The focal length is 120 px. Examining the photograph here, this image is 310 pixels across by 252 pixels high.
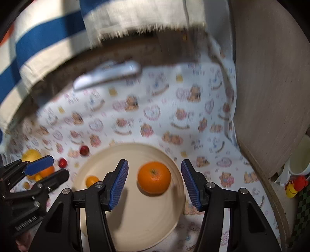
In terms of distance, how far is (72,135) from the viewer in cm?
24.9

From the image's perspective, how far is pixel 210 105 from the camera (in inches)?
9.42

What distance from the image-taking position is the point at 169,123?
0.250 metres

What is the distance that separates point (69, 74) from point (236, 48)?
434 mm

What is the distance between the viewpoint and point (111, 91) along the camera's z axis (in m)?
0.204

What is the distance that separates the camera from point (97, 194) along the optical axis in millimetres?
63

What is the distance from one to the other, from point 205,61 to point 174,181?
0.248 m

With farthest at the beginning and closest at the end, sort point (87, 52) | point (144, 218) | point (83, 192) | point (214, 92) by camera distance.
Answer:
point (87, 52) → point (214, 92) → point (144, 218) → point (83, 192)

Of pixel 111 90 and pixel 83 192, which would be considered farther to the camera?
pixel 111 90

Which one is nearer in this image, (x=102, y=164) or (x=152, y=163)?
(x=152, y=163)

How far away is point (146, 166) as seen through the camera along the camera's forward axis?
165mm

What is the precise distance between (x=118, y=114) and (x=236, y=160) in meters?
0.266

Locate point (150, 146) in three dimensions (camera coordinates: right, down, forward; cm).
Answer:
(-0.9, 2.8, 21.5)

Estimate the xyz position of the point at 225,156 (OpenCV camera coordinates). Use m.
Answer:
(0.154, 0.056, 0.223)

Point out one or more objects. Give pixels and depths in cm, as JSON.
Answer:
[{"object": "larger orange", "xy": [154, 178], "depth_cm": 15.1}]

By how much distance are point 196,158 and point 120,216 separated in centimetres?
19.2

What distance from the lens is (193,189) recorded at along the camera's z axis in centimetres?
7.1

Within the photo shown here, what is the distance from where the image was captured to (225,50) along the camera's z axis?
0.598ft
